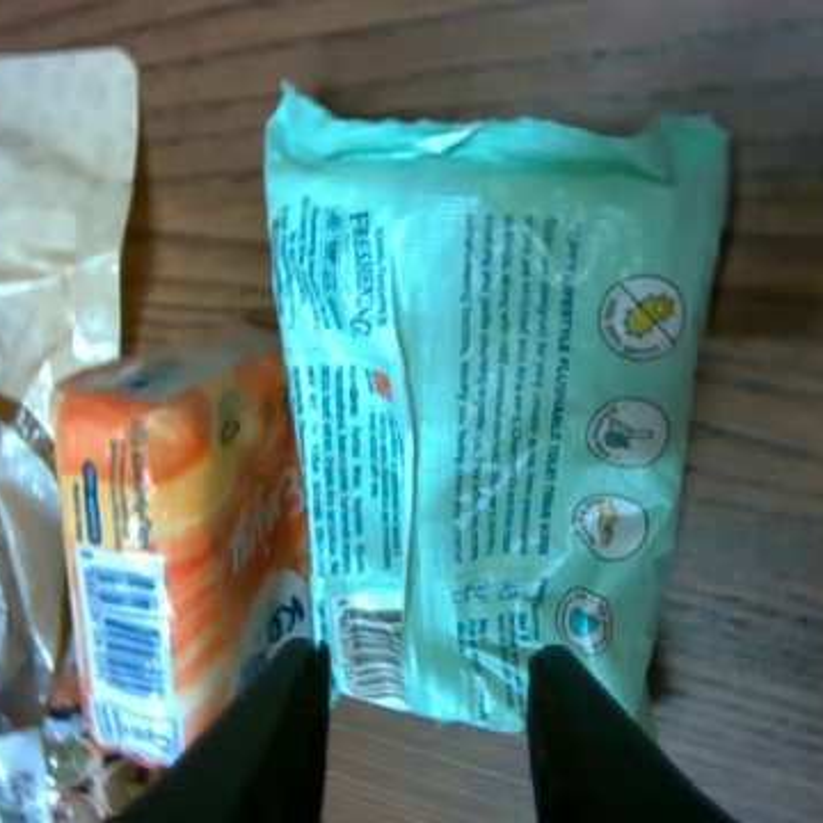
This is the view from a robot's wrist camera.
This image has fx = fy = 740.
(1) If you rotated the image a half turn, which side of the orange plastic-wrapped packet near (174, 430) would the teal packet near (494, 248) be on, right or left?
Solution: Left.
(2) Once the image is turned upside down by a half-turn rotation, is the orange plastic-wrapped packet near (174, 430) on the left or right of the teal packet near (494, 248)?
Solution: Right.
